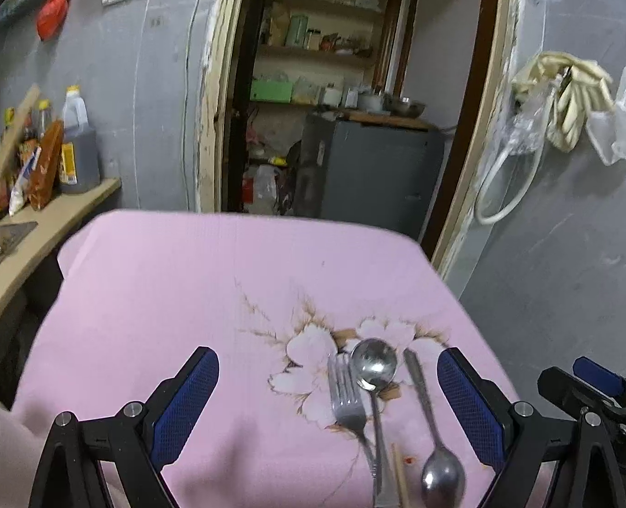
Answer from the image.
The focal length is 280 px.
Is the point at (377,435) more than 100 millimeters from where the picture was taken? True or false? True.
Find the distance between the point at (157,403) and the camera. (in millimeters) Roughly 69 millimeters.
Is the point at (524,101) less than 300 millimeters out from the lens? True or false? False.
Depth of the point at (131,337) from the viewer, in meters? Roughly 0.216 meters.
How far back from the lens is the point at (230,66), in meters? Roughly 0.528 meters.
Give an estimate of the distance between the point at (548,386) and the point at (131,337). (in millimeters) Roughly 323 millimeters.
